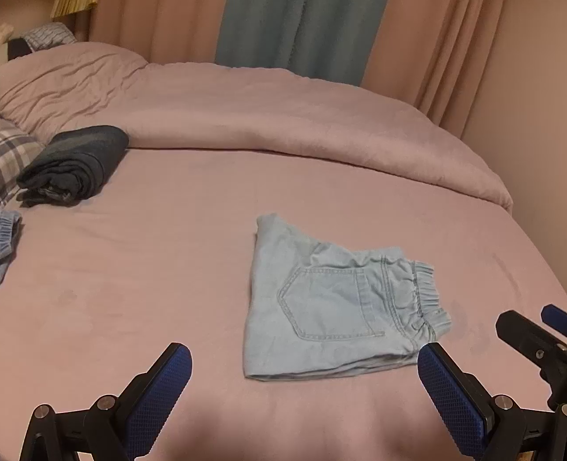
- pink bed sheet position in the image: 140,273
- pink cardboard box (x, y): Not in this picture
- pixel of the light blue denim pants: 334,307
